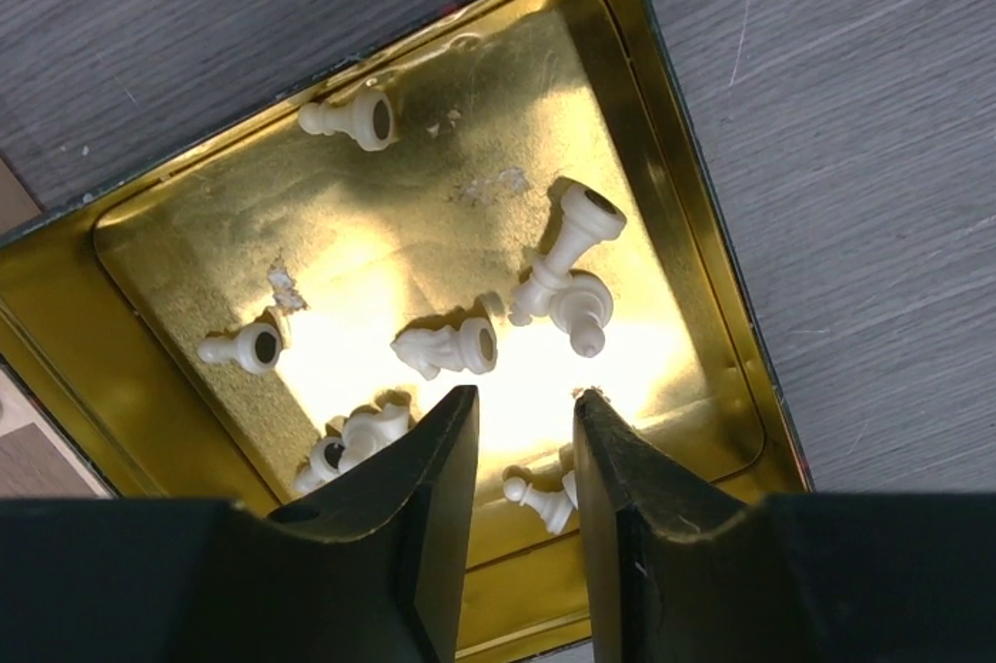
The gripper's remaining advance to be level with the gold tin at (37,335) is 1.7 centimetres.
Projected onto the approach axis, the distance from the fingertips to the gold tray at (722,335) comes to 4.4 centimetres.
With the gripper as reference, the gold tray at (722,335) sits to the right.
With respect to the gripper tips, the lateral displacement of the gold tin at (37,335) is 12.4 centimetres to the left.
